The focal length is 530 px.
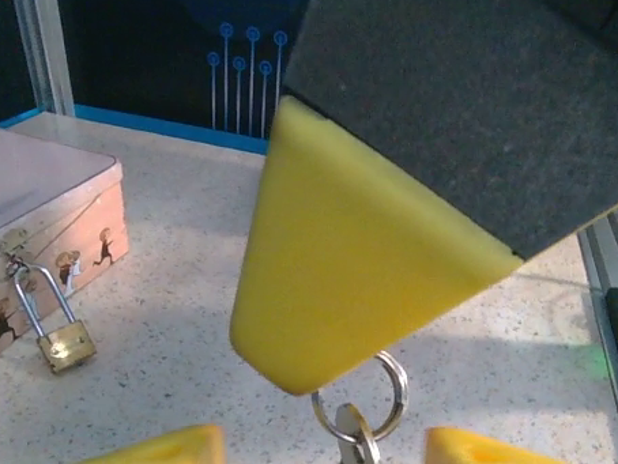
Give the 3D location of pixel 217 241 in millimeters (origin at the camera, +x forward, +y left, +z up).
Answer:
(497, 86, -9)

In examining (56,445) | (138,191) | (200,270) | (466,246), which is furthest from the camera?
(138,191)

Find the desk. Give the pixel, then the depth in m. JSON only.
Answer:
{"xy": [193, 278], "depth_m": 0.446}

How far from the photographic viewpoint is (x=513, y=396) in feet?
1.17

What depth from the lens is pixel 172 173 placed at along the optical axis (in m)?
0.61

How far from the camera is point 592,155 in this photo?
0.06 m

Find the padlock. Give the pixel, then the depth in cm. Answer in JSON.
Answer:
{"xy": [64, 342], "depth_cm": 34.4}

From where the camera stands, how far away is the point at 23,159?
16.52 inches

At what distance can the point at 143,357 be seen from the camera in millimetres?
364

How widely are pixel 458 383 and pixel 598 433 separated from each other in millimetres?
93

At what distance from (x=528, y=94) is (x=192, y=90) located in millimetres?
730

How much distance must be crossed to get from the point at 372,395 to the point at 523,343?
5.44 inches

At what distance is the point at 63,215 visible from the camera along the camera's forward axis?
0.38 meters

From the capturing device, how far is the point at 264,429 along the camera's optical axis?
320 mm

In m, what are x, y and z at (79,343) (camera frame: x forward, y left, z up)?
(0.348, 0.152, -0.074)

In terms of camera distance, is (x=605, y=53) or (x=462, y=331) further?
(x=462, y=331)

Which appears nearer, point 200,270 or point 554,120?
point 554,120

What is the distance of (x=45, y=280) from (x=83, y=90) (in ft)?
1.66

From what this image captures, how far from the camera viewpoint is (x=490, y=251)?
0.06m

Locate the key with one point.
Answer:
[358,459]
